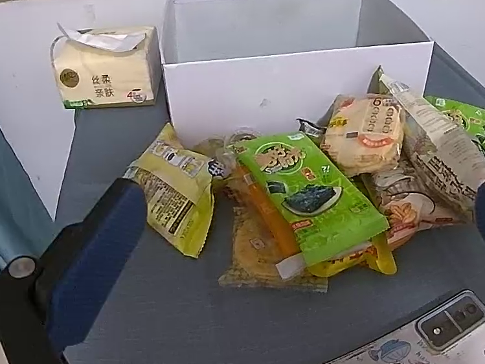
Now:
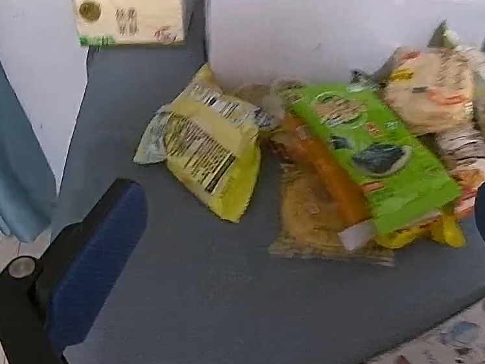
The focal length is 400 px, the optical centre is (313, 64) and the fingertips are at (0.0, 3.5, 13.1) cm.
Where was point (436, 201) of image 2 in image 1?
[363, 234]
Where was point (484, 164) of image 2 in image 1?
[414, 198]
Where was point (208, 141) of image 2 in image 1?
[169, 190]
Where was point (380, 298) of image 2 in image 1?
[318, 320]
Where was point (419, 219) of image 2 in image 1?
[349, 251]
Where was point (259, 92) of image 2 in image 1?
[214, 145]
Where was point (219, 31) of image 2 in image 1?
[175, 96]
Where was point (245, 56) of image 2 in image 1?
[201, 115]
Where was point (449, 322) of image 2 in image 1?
[380, 341]
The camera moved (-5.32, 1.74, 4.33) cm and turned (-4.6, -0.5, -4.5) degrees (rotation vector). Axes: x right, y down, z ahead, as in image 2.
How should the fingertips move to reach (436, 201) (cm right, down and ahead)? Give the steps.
Same point in image 1: (363, 234)
Lens distortion: too large to triangulate
Depth by eye: about 25.6 cm
Right of the camera: about 8.5 cm
Down from the camera: about 9.4 cm
From the fingertips = (right, down, depth) - fingertips = (8.5, 9.4, 25.6) - (0.0, 3.5, 13.1) = (8.5, 5.9, 12.5) cm
Would the fingertips close on that exact spot? no
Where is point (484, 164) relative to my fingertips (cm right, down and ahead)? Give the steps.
Same point in image 1: (414, 198)
Lens distortion: too large to triangulate
Depth by eye: about 29.0 cm
Right of the camera: about 13.5 cm
Down from the camera: about 7.9 cm
From the fingertips = (right, down, depth) - fingertips = (13.5, 7.9, 29.0) - (0.0, 3.5, 13.1) = (13.5, 4.4, 15.9) cm
Would the fingertips close on that exact spot? no
